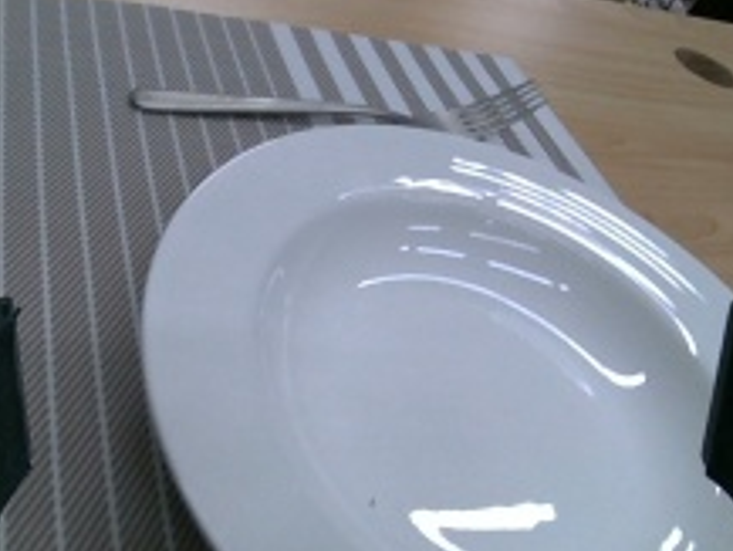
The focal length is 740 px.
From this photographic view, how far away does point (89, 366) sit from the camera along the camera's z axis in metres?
0.200

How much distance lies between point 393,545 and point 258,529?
1.98 inches

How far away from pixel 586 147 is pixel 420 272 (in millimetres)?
181

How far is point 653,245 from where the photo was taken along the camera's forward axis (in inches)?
10.89

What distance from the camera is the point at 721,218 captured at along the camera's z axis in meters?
0.390

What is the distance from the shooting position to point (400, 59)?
1.301 ft

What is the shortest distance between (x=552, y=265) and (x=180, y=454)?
16.2 cm

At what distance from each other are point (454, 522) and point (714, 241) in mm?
239

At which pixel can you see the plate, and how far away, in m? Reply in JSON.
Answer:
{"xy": [481, 390], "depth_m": 0.235}

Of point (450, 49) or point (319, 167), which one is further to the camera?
point (450, 49)

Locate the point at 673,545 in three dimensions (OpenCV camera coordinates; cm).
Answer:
(8.7, 7.7, 21.4)

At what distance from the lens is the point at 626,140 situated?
1.369 ft

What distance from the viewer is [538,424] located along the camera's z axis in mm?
234

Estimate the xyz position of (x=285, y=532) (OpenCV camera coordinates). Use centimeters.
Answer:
(-1.7, 5.4, 15.3)

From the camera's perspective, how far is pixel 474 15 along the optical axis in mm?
473

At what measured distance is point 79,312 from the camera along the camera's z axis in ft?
0.694

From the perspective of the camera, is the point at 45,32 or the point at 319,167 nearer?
the point at 319,167

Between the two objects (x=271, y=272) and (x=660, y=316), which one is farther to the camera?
(x=660, y=316)

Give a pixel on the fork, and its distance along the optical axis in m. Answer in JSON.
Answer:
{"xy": [329, 103], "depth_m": 0.334}
